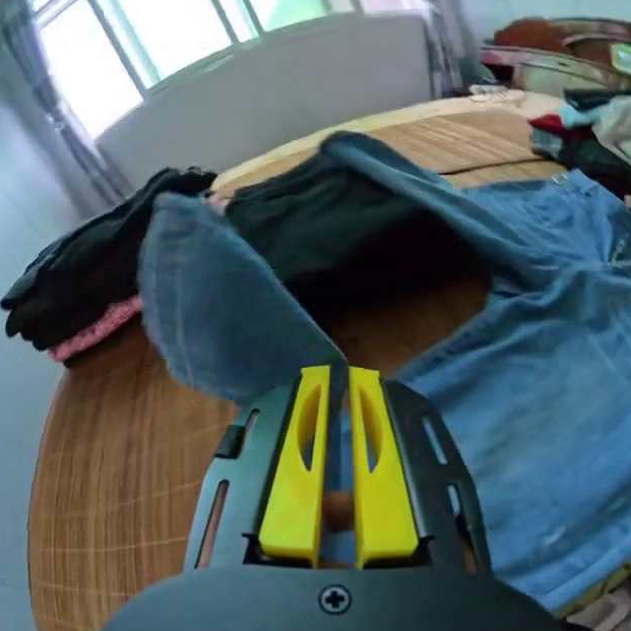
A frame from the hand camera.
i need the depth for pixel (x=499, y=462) 0.249 m
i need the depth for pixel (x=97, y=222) 0.786 m
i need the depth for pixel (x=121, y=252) 0.630 m
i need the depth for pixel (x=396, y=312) 0.470 m
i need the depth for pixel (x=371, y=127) 1.414 m
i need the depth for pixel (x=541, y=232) 0.459 m
